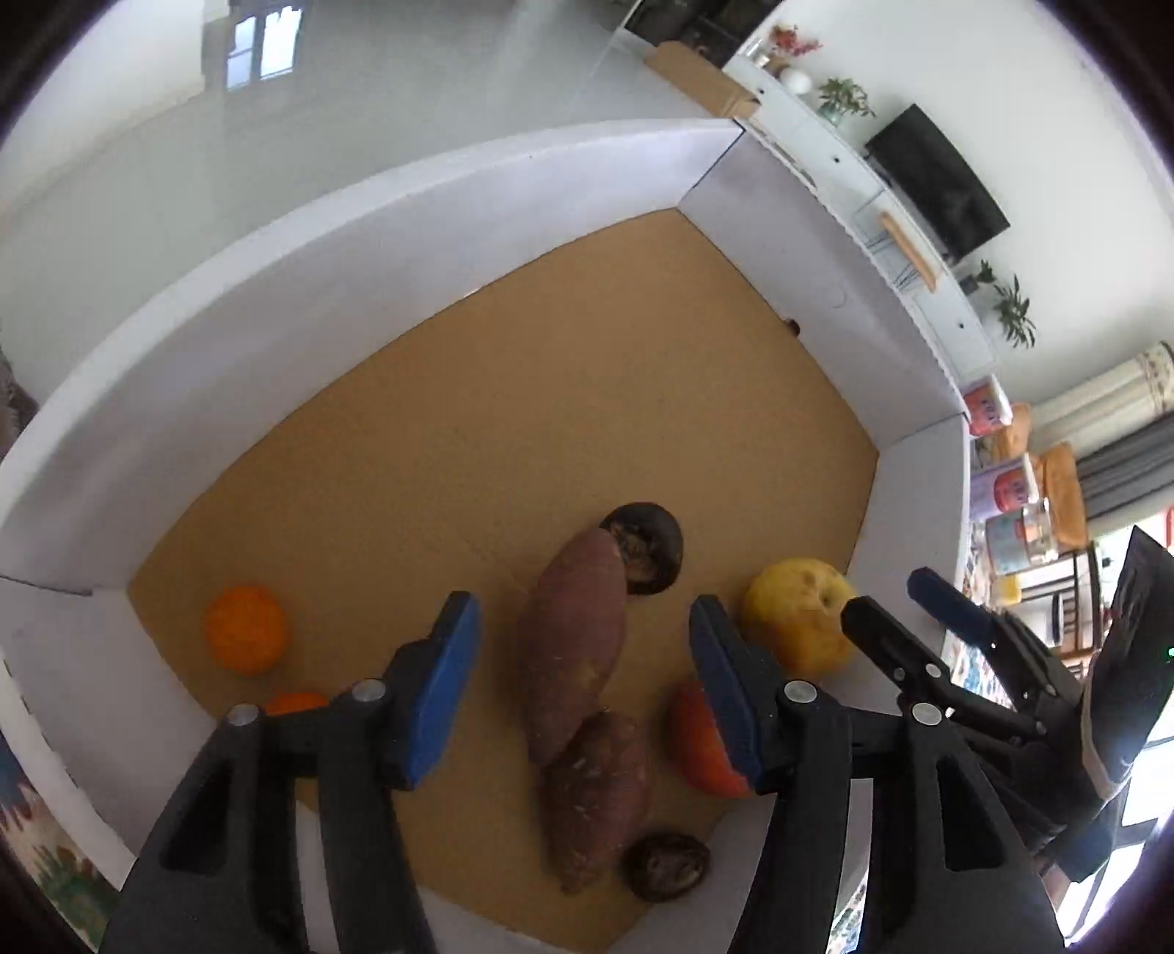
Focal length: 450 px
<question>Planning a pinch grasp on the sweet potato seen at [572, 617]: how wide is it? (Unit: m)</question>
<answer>Best guess: 0.034 m.</answer>
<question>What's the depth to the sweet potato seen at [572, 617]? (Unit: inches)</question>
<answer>The depth is 5.6 in.</answer>
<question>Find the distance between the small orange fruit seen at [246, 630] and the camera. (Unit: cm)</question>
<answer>The camera is 11.3 cm from the small orange fruit seen at [246, 630].</answer>
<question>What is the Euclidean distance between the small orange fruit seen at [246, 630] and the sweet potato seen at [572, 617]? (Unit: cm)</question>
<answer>Just about 11.0 cm.</answer>
